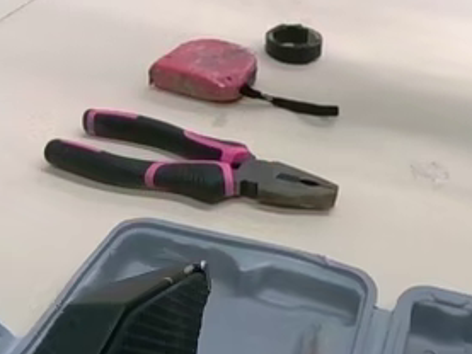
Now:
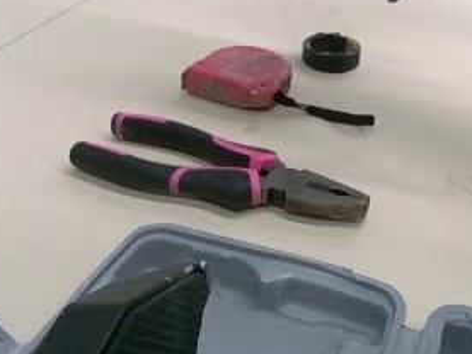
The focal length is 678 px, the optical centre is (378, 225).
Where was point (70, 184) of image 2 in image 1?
[46, 181]
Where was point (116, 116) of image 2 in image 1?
[88, 112]
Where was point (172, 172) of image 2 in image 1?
[147, 167]
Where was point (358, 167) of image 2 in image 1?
[325, 157]
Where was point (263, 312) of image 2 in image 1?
[242, 298]
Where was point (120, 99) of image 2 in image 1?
[87, 94]
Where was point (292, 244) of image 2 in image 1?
[265, 233]
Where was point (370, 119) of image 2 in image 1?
[334, 110]
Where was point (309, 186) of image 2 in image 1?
[280, 177]
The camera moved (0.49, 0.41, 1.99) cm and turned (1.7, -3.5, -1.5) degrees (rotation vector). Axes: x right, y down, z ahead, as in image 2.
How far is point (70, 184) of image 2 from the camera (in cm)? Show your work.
In image 1: (46, 181)
Lens distortion: small
With the camera's turn undone = (46, 181) rotated by (-1.7, 3.5, 1.5) degrees = (97, 194)
Parallax in x = 97 - 70 = 27 px
Pixels from centre = 97 - 378 = -281 px
Depth = (focal length * move right - pixels from centre * move ahead) / parallax = (678 * 0.49 - (-281) * 1.99) / 27 = (332.22 - (-559.19)) / 27 = 891.41 / 27 = 33.0 cm
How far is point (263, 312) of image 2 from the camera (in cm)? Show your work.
In image 1: (242, 298)
Lens distortion: small
With the camera's turn undone = (242, 298) rotated by (-1.7, 3.5, 1.5) degrees = (282, 315)
Parallax in x = 282 - 263 = 19 px
Pixels from centre = 282 - 378 = -96 px
Depth = (focal length * move right - pixels from centre * move ahead) / parallax = (678 * 0.49 - (-96) * 1.99) / 19 = (332.22 - (-191.04)) / 19 = 523.26 / 19 = 27.5 cm
